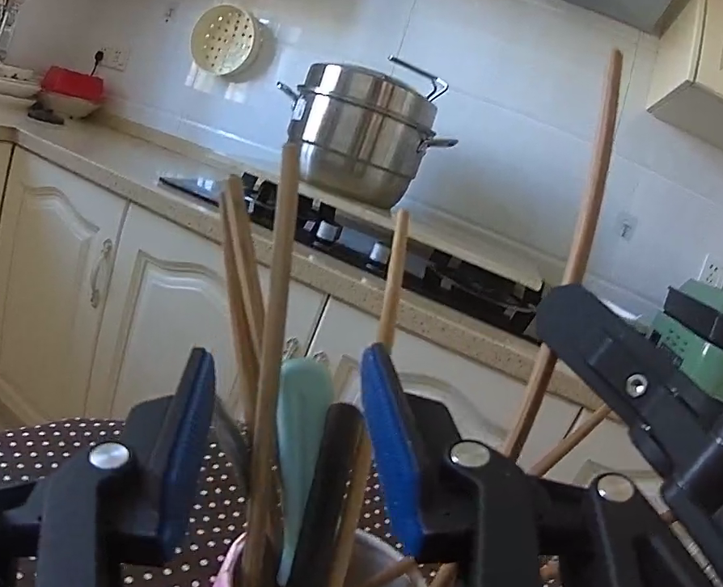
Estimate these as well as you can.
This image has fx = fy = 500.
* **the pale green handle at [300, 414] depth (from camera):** 169mm
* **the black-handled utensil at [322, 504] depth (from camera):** 155mm
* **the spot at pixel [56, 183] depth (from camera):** 875mm
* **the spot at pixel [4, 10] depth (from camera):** 1106mm
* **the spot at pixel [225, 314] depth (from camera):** 800mm
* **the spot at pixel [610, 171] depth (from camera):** 1109mm
